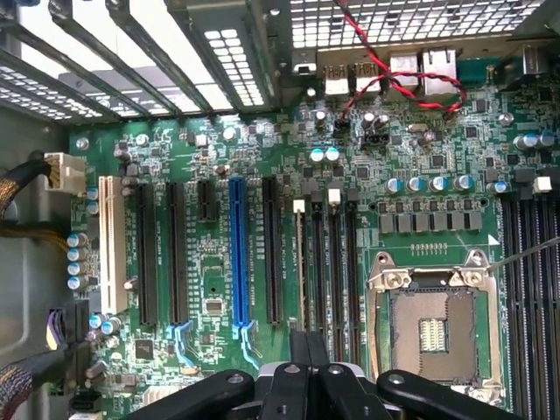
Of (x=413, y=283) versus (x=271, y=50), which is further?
(x=413, y=283)

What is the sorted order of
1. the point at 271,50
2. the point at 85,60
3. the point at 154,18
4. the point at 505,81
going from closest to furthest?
the point at 154,18 < the point at 85,60 < the point at 271,50 < the point at 505,81

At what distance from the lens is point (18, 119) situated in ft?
0.655

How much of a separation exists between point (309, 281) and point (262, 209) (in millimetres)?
53

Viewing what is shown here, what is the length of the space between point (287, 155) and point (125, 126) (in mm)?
110

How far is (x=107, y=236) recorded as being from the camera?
8.35 inches

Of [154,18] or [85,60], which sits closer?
[154,18]

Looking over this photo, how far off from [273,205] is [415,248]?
9.1cm

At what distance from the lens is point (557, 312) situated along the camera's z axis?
0.197 metres

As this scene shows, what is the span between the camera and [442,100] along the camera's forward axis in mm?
194

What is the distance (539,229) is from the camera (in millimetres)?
203

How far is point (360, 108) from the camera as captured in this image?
0.708ft

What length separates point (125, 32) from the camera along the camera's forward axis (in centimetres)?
12.8

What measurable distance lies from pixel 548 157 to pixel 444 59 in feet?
0.297

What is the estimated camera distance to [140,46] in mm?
137

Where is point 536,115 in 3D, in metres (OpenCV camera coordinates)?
(0.156, -0.060, 0.207)

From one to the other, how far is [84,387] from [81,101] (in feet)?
0.585

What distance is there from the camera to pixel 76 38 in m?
0.131

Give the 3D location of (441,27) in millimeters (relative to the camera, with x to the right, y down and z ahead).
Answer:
(79, -91, 167)

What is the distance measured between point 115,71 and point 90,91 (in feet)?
0.102

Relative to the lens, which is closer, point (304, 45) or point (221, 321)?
point (304, 45)

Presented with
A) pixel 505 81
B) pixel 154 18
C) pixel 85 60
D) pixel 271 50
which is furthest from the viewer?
pixel 505 81

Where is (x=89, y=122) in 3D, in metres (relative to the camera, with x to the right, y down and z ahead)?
(-0.126, -0.061, 0.226)
